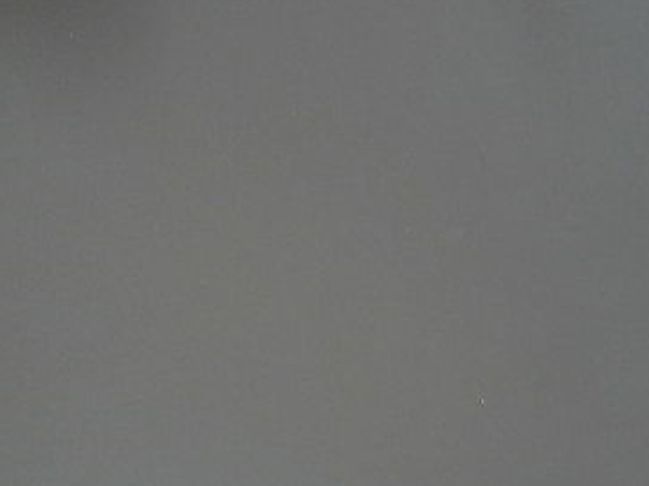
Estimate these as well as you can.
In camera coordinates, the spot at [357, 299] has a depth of 14.5 inches.
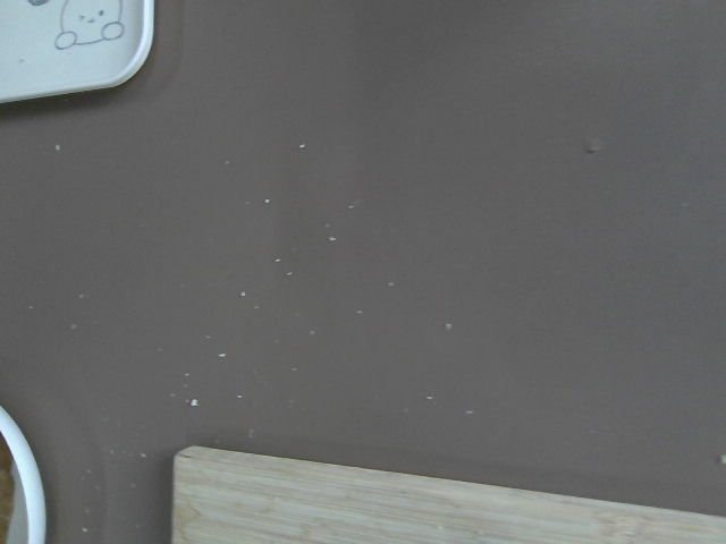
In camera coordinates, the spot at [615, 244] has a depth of 10.3 inches.
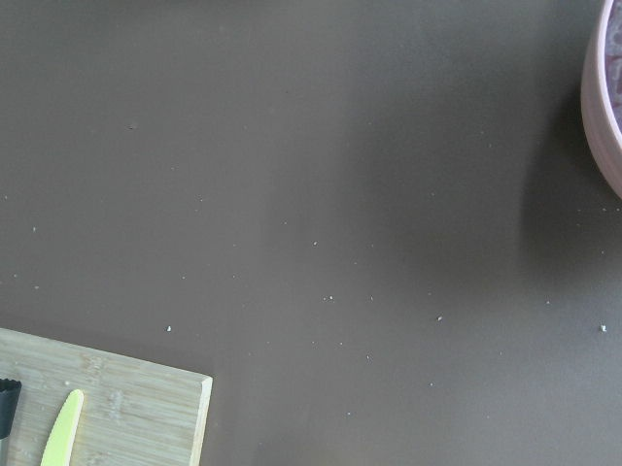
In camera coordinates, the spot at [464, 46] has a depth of 12.3 inches.
